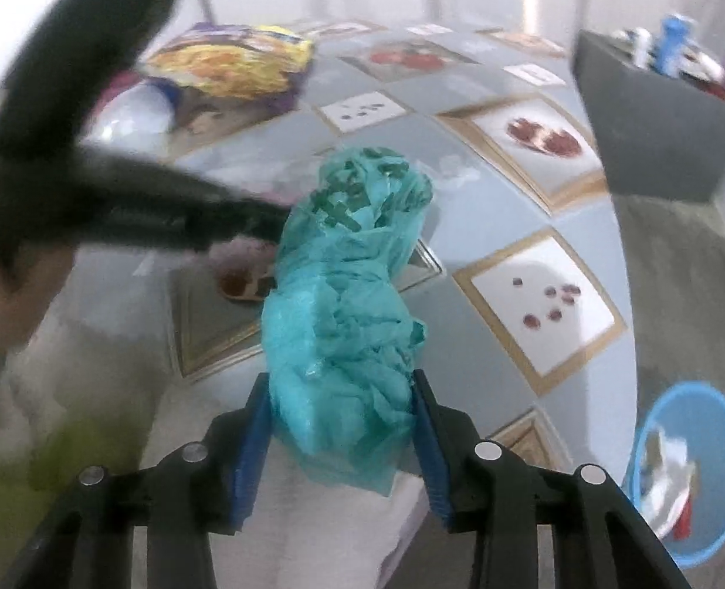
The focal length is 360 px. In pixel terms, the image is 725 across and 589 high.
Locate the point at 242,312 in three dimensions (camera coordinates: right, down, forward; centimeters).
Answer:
(-5.2, 0.8, 15.3)

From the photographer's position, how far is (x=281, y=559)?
9.4 centimetres

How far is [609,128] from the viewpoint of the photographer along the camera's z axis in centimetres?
67.9

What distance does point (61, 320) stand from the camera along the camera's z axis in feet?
0.53

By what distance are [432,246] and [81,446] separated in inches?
7.47

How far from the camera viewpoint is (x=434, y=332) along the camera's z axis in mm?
138

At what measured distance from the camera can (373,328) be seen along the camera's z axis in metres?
0.11

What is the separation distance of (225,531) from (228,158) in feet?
0.76

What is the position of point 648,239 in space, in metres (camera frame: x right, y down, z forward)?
(0.743, -0.145, 0.719)

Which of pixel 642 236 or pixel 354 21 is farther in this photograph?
pixel 642 236

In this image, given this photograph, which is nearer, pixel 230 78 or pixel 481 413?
pixel 481 413

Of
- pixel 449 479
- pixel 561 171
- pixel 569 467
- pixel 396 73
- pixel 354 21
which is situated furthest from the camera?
pixel 354 21

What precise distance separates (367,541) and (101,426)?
12.3cm

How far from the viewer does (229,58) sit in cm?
27.1

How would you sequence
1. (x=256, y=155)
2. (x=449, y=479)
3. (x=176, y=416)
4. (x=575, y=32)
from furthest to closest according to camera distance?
(x=575, y=32), (x=256, y=155), (x=176, y=416), (x=449, y=479)

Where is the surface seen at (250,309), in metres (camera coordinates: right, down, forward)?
(-0.049, 0.006, 0.154)

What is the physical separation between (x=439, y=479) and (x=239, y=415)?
5.4cm

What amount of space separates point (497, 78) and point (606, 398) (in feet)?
0.95

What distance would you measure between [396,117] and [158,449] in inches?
9.66

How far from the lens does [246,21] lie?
1001 millimetres

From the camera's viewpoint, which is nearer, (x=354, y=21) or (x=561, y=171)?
(x=561, y=171)

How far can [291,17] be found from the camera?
0.98 meters

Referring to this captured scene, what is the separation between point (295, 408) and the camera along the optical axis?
9.3 cm
